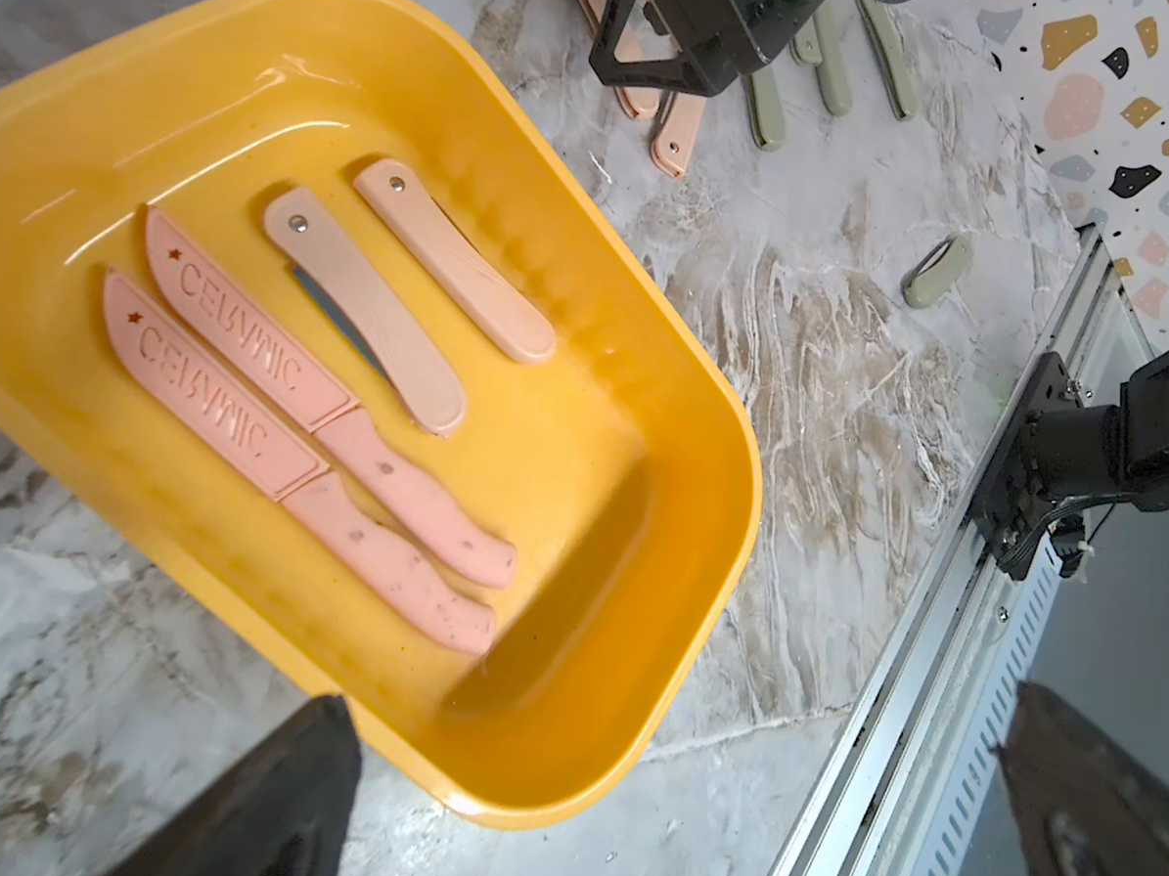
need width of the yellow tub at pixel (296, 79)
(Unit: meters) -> 0.162
